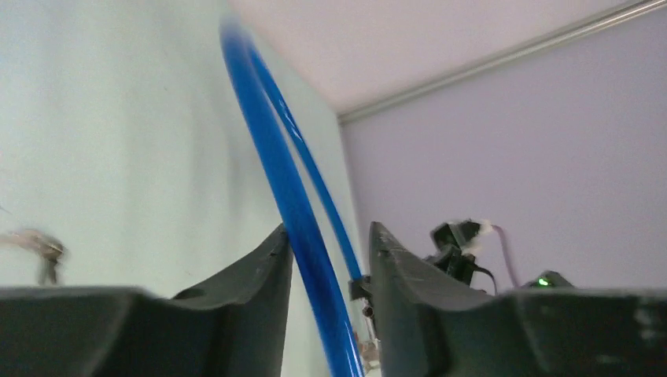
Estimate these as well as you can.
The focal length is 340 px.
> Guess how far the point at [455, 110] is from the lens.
89.4 centimeters
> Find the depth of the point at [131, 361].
3.6 centimeters
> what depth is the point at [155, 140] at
35.6 centimeters
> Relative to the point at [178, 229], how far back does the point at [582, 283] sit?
34.6 centimeters
